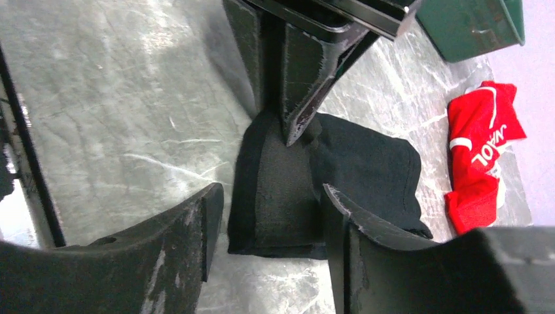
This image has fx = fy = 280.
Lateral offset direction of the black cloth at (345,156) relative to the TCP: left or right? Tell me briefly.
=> Right, I think.
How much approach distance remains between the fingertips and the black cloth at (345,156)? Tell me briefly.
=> About 5.5 centimeters, forward only.
